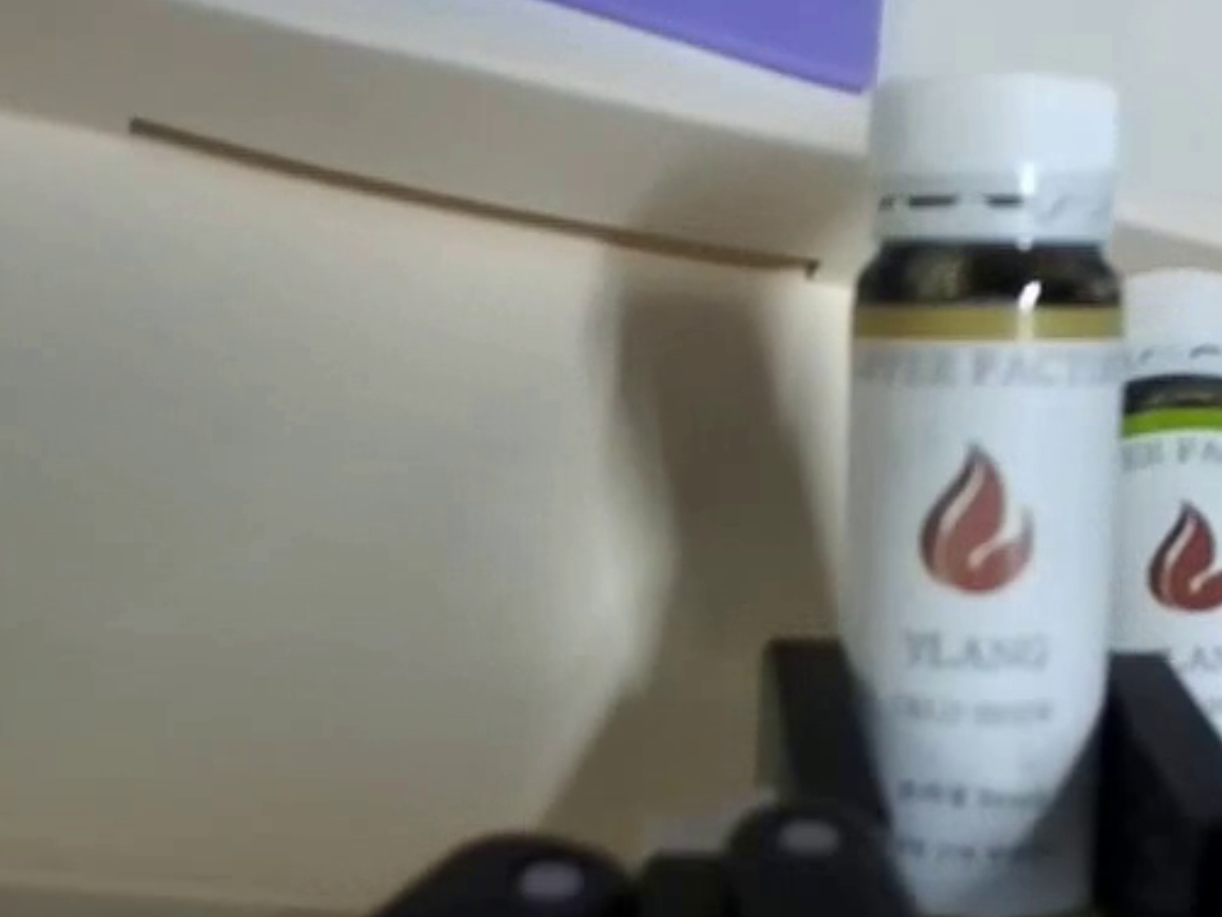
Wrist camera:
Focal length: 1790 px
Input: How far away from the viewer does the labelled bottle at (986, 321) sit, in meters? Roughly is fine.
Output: Approximately 0.15 meters.
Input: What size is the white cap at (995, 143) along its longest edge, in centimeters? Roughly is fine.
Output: Approximately 2 centimeters.
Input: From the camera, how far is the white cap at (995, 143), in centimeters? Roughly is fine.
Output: Approximately 15 centimeters.
